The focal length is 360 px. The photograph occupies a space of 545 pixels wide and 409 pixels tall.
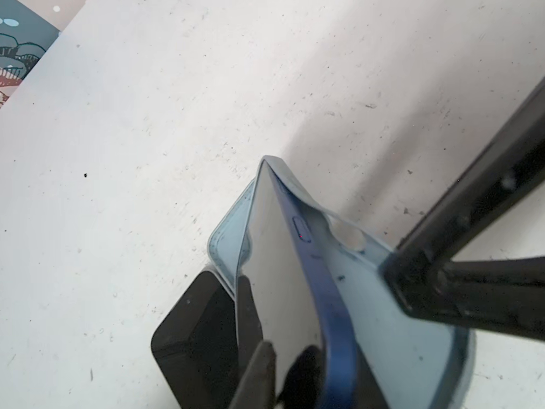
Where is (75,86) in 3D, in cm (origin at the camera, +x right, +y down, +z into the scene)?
(-24.8, -14.3, 47.1)

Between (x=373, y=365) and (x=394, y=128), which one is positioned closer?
(x=373, y=365)

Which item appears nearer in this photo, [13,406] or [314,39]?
[314,39]

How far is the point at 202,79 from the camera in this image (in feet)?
1.187

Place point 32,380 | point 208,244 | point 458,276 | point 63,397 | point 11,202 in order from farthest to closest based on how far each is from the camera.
point 11,202
point 32,380
point 63,397
point 208,244
point 458,276

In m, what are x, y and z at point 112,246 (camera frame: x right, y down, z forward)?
(-0.144, 0.033, 0.355)

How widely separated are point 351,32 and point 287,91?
7.2 centimetres

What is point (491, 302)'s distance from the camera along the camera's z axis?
0.289ft

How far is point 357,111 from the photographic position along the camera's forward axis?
269mm

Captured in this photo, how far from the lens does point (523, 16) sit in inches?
8.83

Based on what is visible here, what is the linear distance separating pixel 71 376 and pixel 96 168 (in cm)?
18.0

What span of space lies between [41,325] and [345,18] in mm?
379

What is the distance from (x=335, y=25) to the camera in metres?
0.300

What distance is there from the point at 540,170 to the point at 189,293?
256 mm

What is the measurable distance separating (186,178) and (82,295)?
0.444 ft

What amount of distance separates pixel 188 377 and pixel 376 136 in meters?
0.203

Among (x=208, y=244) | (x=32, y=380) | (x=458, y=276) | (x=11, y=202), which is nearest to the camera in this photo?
(x=458, y=276)

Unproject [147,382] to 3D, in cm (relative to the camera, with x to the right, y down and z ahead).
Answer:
(-9.0, 11.9, 29.8)

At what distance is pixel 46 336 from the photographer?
36.4 cm

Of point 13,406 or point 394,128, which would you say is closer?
point 394,128

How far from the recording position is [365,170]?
0.833ft

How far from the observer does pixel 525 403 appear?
184mm

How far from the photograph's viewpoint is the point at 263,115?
312 millimetres
